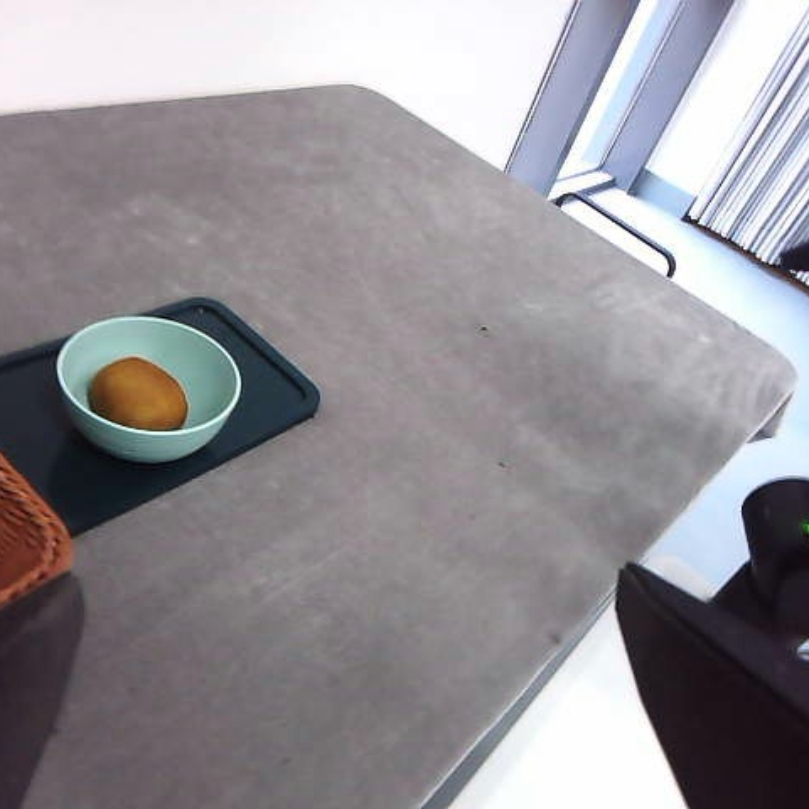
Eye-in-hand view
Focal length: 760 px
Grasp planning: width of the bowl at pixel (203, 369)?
11.9 centimeters
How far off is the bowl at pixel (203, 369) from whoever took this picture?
56.8 centimeters
